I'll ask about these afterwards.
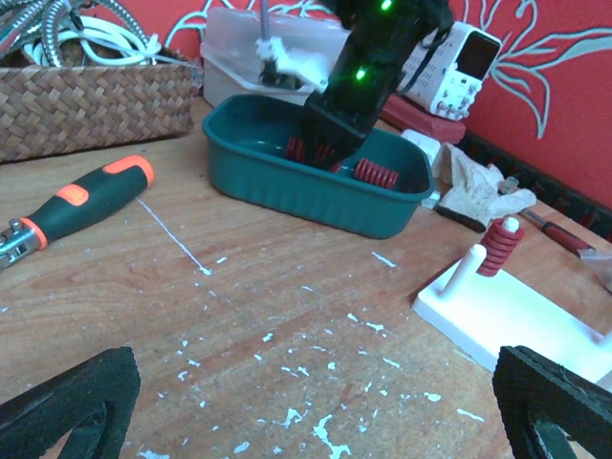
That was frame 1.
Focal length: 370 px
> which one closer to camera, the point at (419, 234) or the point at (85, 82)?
The point at (85, 82).
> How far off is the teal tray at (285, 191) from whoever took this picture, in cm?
About 36.5 centimeters.
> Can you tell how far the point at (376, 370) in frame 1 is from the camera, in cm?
About 26.7 centimeters.
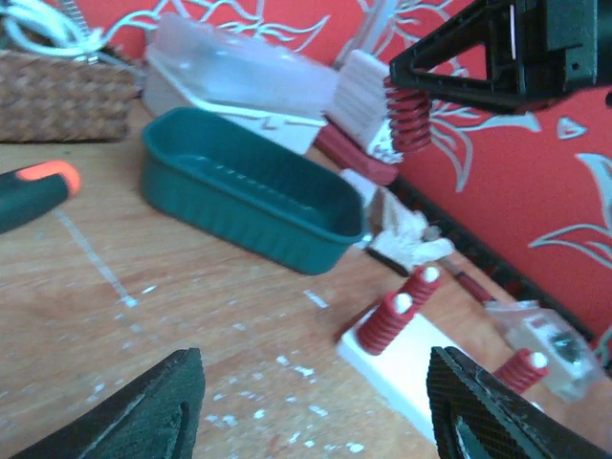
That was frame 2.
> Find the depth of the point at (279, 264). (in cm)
About 39.2 centimeters.
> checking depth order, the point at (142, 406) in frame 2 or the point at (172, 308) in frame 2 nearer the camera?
The point at (142, 406) in frame 2.
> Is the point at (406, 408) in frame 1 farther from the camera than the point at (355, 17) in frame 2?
No.
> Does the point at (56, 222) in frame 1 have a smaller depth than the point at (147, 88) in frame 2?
Yes.
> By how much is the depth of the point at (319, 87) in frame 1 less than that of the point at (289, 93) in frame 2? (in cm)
19.2 centimeters.
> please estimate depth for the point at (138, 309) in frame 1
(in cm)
About 26.0 centimeters.
